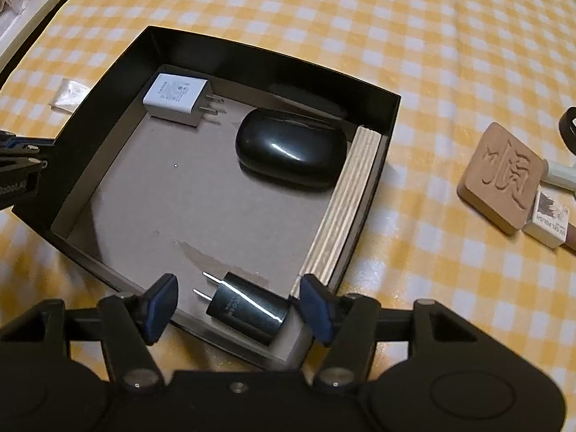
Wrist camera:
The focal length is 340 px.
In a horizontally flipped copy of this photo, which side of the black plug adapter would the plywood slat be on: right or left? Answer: left
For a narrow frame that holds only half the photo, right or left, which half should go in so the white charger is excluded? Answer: right
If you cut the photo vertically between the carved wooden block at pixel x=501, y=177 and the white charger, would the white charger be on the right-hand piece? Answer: no
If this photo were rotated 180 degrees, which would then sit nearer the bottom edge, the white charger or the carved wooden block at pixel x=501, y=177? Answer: the white charger
